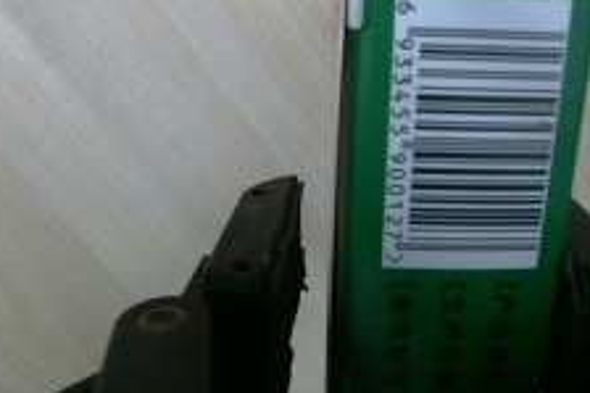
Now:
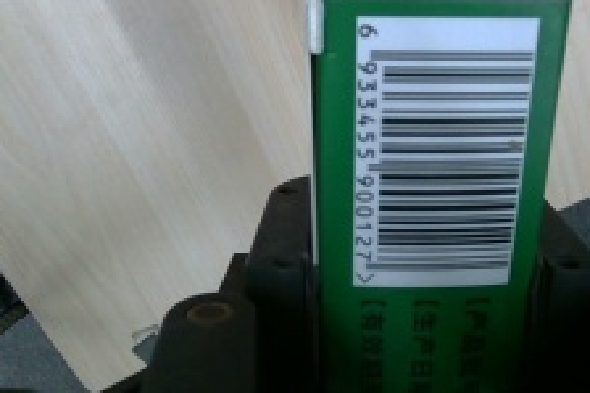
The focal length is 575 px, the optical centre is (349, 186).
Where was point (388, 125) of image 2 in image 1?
moved
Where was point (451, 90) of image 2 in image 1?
moved
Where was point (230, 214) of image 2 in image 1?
hidden
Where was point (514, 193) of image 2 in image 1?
moved
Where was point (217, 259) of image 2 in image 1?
hidden
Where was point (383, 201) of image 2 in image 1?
moved
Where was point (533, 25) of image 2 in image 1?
moved
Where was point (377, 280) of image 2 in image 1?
moved
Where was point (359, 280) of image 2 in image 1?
moved
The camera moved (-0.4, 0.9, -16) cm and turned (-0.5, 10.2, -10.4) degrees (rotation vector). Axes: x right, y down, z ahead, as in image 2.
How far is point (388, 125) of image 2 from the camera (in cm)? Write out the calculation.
Same point in image 1: it moved, so can't triangulate
Estimated depth ~ 7.0 cm
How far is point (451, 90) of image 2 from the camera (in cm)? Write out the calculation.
Same point in image 1: it moved, so can't triangulate
Estimated depth ~ 6.9 cm
